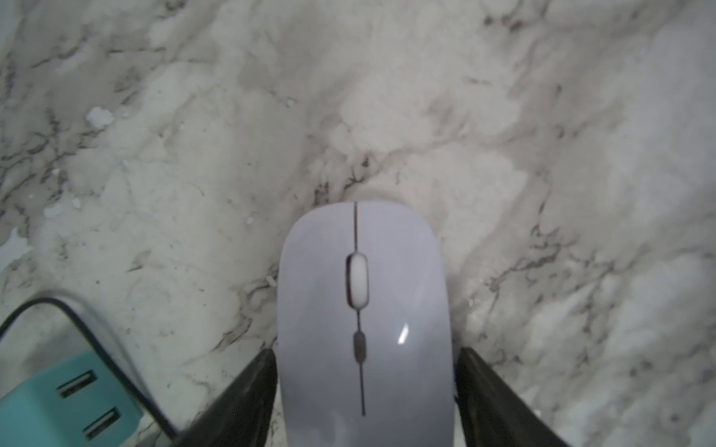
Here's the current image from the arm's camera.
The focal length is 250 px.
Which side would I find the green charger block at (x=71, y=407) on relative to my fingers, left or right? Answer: I'd say left.
